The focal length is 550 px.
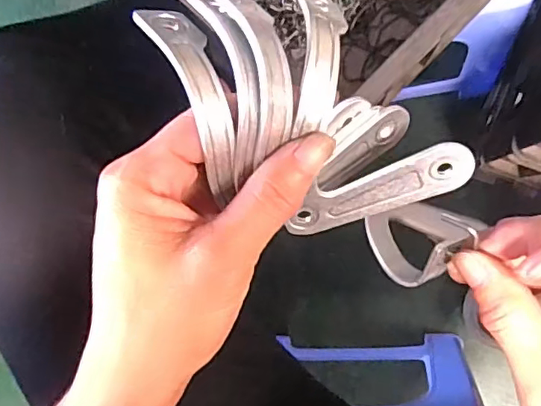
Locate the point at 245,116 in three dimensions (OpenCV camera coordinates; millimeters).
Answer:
(-9, -29, 186)

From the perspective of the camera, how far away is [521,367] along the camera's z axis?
19.2 cm

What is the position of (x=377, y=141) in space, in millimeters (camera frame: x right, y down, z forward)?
(44, -25, 223)

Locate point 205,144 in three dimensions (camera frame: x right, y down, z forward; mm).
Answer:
(-22, -20, 188)

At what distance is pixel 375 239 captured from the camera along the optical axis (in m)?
0.281

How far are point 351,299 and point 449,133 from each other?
0.251 m

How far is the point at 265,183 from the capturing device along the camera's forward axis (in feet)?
0.621

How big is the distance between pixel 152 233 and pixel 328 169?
76mm

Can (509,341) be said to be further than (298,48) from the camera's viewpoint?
No

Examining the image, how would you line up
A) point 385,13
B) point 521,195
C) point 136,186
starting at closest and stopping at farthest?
point 136,186 → point 385,13 → point 521,195

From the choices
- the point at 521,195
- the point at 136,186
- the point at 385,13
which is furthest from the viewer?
the point at 521,195

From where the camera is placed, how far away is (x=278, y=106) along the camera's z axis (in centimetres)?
18.6

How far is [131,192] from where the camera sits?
18.6 cm

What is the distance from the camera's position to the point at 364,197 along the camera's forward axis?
0.214m

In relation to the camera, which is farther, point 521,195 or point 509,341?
point 521,195

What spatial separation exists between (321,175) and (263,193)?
0.130ft

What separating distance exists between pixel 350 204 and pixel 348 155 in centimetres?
2.0

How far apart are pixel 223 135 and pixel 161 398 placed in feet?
0.313

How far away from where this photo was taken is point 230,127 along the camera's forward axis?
189 millimetres

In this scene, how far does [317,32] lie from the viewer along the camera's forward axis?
0.623 feet

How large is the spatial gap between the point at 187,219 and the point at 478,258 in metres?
0.108

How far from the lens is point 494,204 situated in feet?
2.304

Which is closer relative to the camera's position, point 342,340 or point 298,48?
point 298,48
